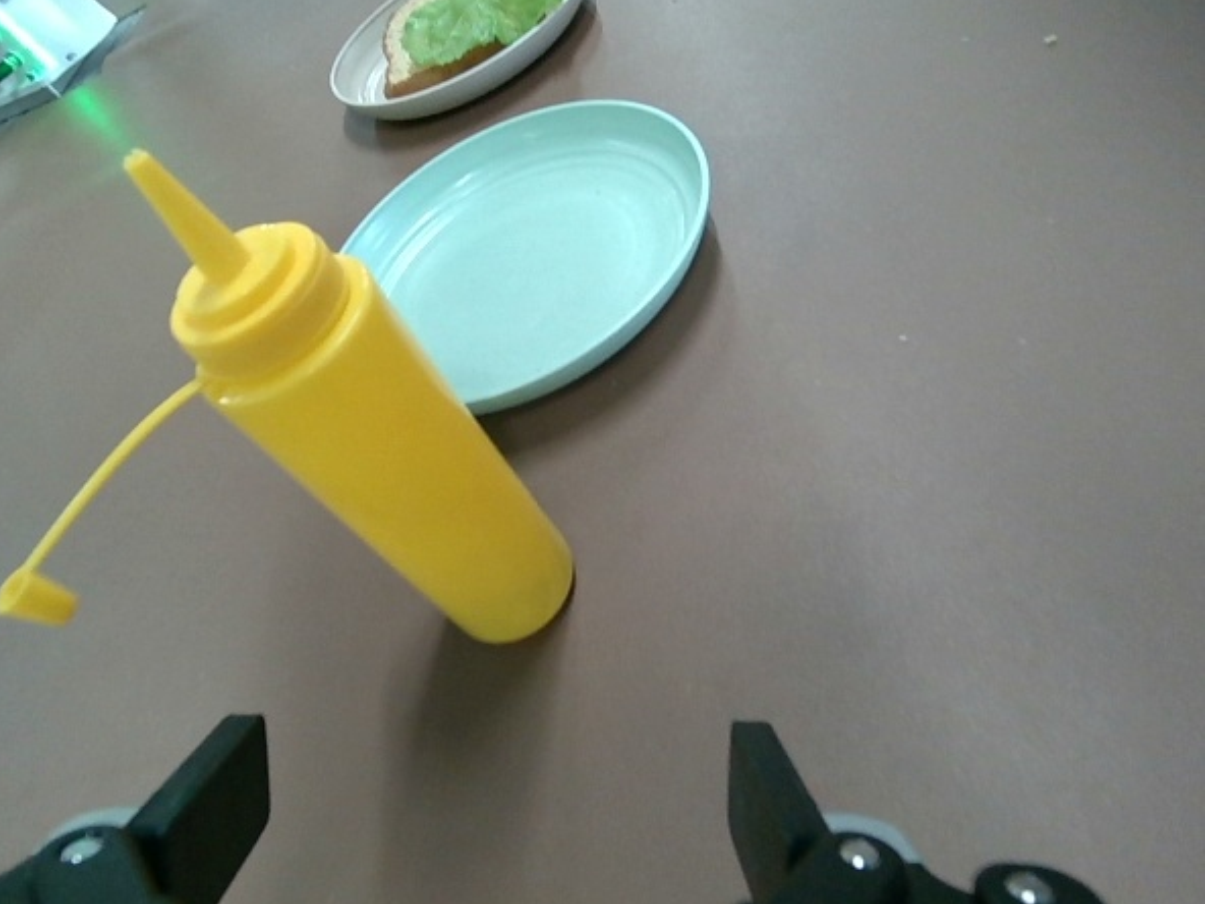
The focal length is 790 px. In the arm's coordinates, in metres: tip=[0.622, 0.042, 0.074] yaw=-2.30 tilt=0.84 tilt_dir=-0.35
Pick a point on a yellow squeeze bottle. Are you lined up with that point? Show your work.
Yellow squeeze bottle: at (306, 357)
Spot straight below the gripper: (623, 812)
Error right in the image ≈ -0.018 m
Error up in the image ≈ 0.063 m
Image right, in the arm's axes = (cos(yaw), sin(yaw)) = (cos(-2.30), sin(-2.30)) = (-0.666, -0.746)
Image up, in the arm's axes = (-sin(yaw), cos(yaw)) = (0.746, -0.666)
Move = error right · image right + error up · image up = -0.018 · (-0.666, -0.746) + 0.063 · (0.746, -0.666) = (0.059, -0.029) m
Goal = tip + move = (0.622, 0.042) + (0.059, -0.029) = (0.681, 0.013) m
Length of the move = √(0.059² + (-0.029)²) = 0.066 m
Lined up (within 0.02 m)? 0.066 ≥ 0.02, so no
